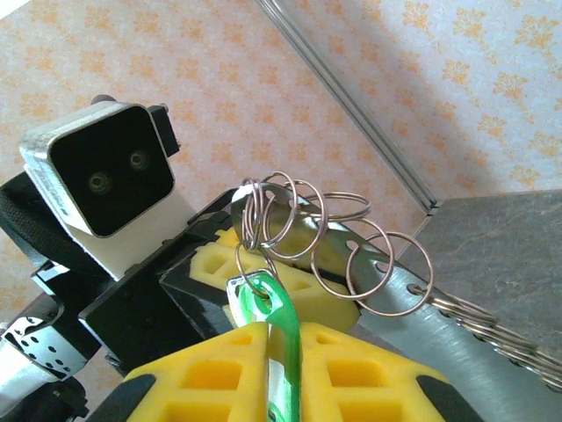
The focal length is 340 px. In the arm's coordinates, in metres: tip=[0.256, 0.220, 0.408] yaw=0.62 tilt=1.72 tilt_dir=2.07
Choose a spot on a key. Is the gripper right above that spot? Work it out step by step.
Key: pixel (282, 325)
Where the gripper would land: (285, 337)
Error right in the picture ≈ 0.004 m
Error up in the picture ≈ -0.005 m (measured in the arm's xy plane; from this camera angle, the point appears above the landing spot)
Picture right, in the arm's axes = (cos(yaw), sin(yaw)) = (cos(0.62), sin(0.62)) = (0.814, 0.581)
Picture up, in the arm's axes = (-sin(yaw), cos(yaw)) = (-0.581, 0.814)
Move = error right × picture right + error up × picture up = 0.004 × (0.814, 0.581) + (-0.005) × (-0.581, 0.814) = (0.006, -0.002) m
Target = tip + move = (0.256, 0.220) + (0.006, -0.002) = (0.262, 0.218) m
Length of the move = √(0.006² + (-0.002)²) = 0.006 m
Lined up (within 0.02 m)? 0.006 < 0.02, so yes
